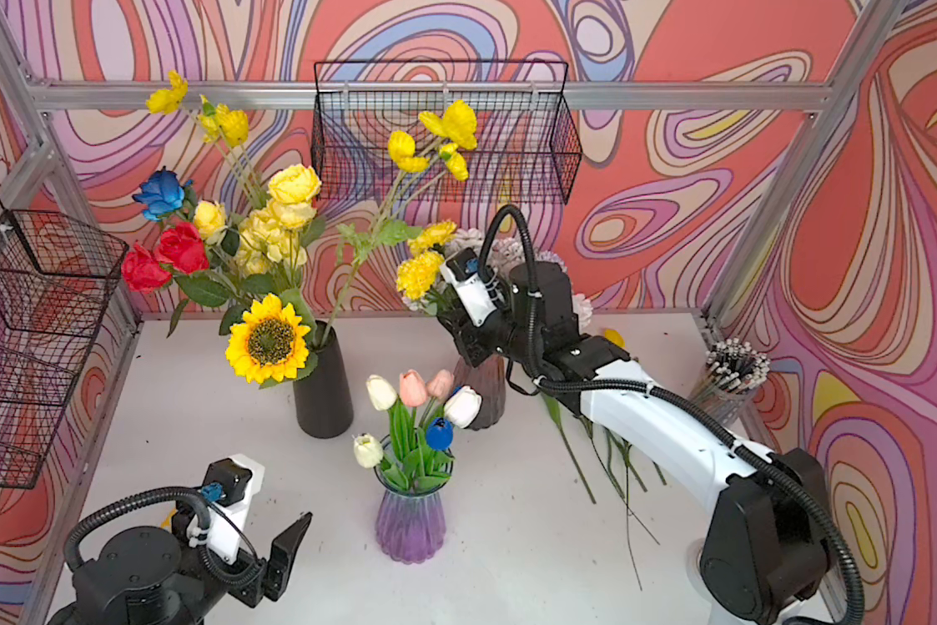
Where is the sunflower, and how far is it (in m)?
(266, 346), 0.667 m
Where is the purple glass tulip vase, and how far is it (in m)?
(409, 531), 0.965 m
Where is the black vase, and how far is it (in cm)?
(319, 411), 103.2 cm
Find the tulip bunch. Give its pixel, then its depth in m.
(422, 415), 0.779 m
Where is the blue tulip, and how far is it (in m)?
(441, 431), 0.678 m
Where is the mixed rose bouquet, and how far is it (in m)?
(201, 257), 0.695 m
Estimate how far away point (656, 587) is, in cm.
88.0
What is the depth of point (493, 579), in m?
0.89
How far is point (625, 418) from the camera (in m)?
0.60
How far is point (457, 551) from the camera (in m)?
0.92
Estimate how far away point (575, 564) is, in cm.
90.3
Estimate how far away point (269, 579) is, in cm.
57.8
